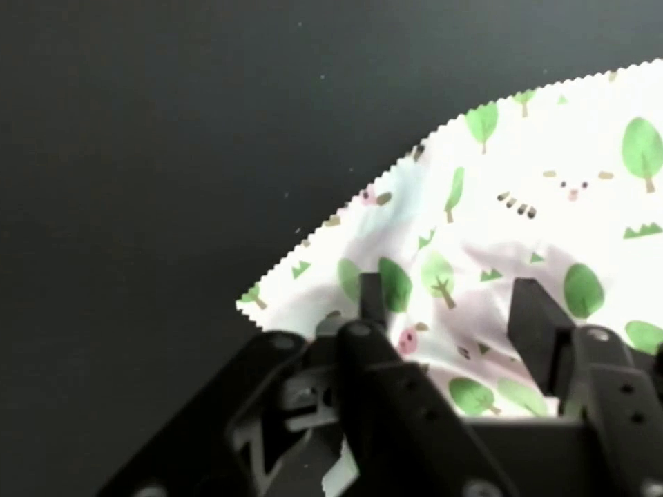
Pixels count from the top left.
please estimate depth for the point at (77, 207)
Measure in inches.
7 inches
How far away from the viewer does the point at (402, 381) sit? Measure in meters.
0.10 meters
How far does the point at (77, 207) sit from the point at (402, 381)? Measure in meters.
0.14 meters
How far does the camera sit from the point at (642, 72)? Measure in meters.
0.16 meters
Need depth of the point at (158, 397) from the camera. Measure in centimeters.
20 centimeters
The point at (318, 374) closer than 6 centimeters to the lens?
No
